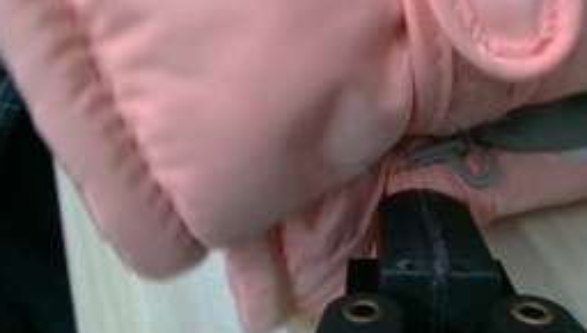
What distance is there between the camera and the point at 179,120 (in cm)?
8.0

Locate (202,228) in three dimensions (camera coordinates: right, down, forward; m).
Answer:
(-0.015, 0.010, 0.086)

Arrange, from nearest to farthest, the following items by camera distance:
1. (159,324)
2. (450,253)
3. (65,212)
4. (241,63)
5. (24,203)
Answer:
(450,253), (241,63), (159,324), (65,212), (24,203)

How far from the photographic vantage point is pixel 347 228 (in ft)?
0.329

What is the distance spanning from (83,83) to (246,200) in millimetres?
30

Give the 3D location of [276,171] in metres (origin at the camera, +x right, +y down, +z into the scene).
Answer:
(-0.003, 0.001, 0.089)

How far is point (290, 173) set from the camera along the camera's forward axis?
8.5cm

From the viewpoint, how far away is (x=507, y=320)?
0.063 metres

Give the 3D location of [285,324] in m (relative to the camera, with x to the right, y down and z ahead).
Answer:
(-0.002, 0.037, 0.115)

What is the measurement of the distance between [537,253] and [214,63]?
2.99 inches

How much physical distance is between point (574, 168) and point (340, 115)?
5.5 centimetres

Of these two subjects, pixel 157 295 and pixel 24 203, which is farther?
pixel 24 203

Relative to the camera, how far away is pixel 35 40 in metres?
0.079

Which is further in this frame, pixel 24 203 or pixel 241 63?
pixel 24 203

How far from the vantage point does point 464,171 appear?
10.1cm

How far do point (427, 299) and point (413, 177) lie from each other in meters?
0.035

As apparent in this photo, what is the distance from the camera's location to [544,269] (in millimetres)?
104

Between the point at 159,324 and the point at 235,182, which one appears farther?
the point at 159,324

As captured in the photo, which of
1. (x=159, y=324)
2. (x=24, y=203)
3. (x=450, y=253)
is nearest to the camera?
(x=450, y=253)

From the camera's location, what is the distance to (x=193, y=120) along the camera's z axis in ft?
0.261

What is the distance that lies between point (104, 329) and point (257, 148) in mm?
90

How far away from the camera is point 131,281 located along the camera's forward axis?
0.159m
